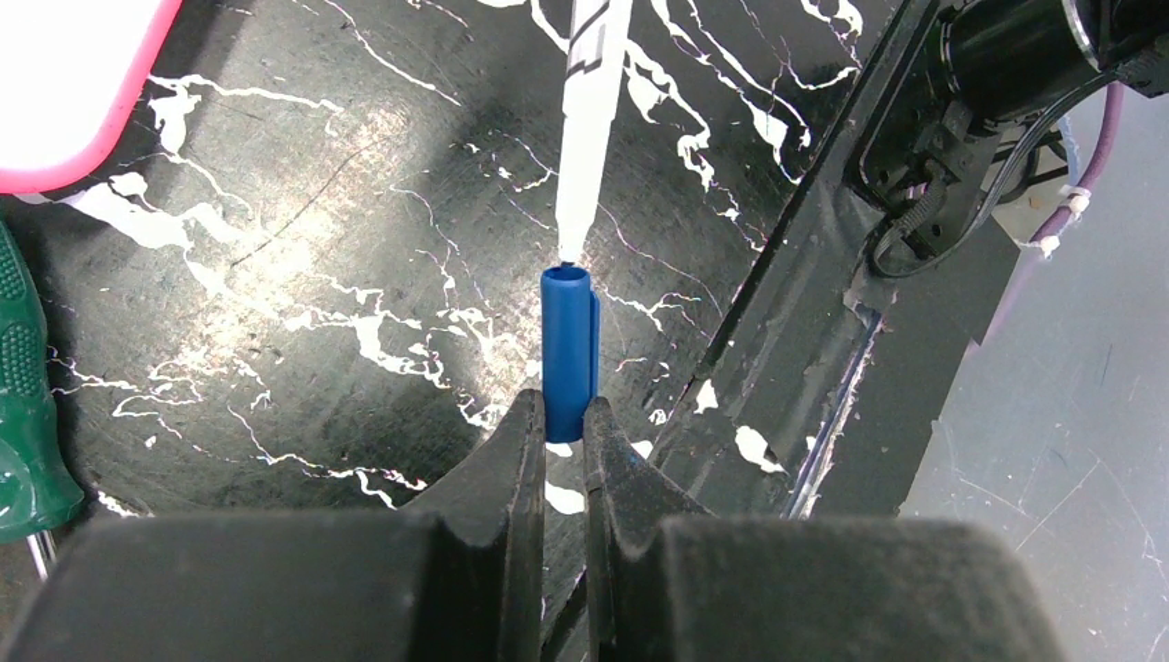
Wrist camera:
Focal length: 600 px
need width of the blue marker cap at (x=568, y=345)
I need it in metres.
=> 0.013m.
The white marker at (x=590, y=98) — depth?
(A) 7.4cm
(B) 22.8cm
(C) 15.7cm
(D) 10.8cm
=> D
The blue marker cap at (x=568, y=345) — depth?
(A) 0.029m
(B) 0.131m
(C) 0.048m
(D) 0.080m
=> B
